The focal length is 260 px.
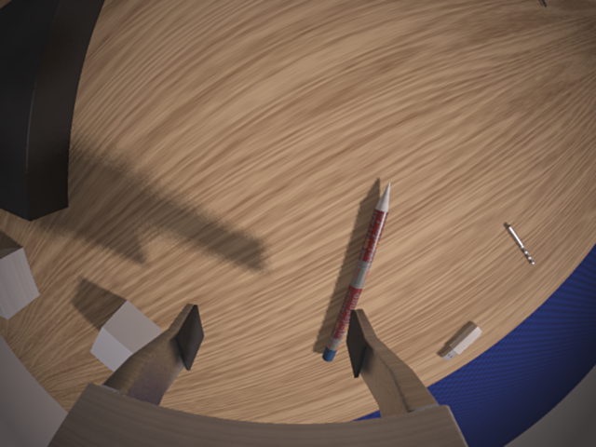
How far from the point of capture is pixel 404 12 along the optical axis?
0.381ft

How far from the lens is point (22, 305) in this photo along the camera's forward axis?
14.3 centimetres

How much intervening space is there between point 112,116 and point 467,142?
0.790 ft

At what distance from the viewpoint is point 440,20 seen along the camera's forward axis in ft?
0.382

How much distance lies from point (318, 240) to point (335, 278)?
1.16 inches

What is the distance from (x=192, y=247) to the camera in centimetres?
15.8

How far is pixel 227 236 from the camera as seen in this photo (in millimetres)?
156

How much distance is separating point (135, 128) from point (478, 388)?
200.0cm

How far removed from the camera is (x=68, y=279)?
16.6 centimetres

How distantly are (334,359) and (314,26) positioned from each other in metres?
0.238

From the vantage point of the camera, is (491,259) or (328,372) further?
(328,372)

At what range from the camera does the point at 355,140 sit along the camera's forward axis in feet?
0.462

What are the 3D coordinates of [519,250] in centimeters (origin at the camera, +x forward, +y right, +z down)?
(16.4, 19.3, 2.4)

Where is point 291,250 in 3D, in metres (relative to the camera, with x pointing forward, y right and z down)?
(0.159, -0.004, 0.016)

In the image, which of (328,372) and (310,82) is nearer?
(310,82)

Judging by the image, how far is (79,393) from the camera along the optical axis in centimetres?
22.2
